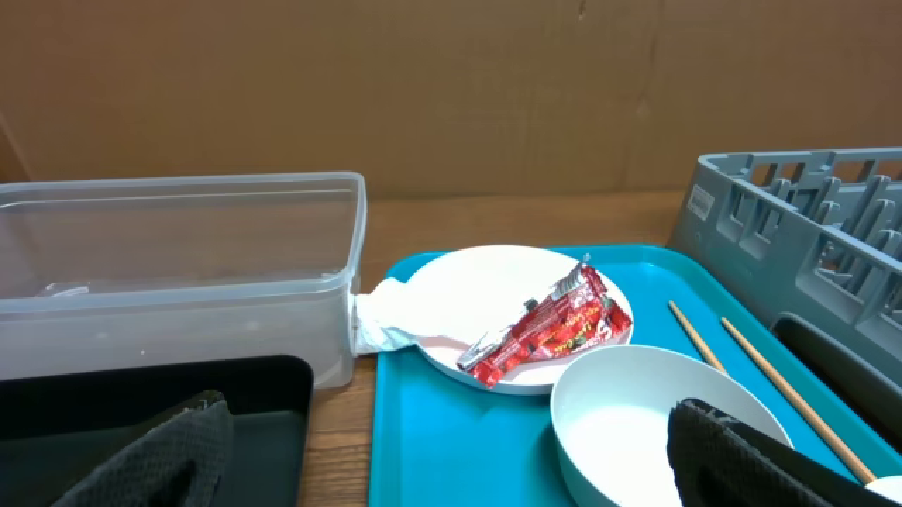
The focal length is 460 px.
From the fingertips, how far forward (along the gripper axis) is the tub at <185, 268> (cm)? 31.3 cm.
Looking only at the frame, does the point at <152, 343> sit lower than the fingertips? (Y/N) N.
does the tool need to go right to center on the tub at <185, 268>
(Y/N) N.
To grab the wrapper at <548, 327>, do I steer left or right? Right.
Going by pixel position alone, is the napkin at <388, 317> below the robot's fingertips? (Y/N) N.
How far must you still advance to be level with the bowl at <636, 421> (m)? 0.140 m.
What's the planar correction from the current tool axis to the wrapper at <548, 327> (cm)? Right by 7.0 cm, down by 12.5 cm.
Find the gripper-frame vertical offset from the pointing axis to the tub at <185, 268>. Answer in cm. Down by 13.0 cm.
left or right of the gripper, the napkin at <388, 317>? Left.
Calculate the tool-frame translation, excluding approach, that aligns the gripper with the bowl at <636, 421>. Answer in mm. Right by 114 mm, down by 147 mm.
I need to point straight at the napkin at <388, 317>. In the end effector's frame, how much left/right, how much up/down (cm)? Left by 4.6 cm, down by 11.1 cm.
